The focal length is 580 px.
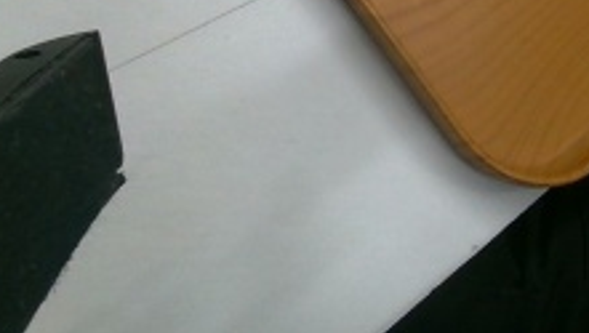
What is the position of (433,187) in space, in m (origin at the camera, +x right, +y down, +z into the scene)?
(0.044, 0.007, 0.181)

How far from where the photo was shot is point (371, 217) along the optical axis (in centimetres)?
17.5

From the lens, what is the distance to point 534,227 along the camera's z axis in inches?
9.72

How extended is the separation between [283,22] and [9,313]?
13.5cm

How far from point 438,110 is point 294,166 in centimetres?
4.9

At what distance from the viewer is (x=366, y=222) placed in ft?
0.572

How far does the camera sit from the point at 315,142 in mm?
178

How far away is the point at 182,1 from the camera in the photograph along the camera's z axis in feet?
0.600

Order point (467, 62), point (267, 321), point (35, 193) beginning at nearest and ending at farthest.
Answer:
point (35, 193) → point (267, 321) → point (467, 62)

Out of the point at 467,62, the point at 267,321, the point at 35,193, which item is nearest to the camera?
the point at 35,193

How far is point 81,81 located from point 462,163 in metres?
0.134

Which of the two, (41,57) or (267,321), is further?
(267,321)

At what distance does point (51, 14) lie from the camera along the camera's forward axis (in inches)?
6.84

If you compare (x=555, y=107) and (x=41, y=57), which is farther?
(x=555, y=107)

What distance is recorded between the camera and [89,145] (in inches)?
3.39

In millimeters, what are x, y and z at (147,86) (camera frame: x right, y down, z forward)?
(-42, -24, 173)

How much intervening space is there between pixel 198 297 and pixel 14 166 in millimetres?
96

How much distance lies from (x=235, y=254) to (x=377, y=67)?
76 millimetres

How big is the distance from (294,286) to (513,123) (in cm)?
9.1

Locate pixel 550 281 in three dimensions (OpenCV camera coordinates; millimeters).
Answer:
(110, 50, 244)

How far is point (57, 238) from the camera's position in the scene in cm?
8.1

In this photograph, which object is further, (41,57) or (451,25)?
(451,25)

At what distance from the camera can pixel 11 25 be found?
6.71 inches
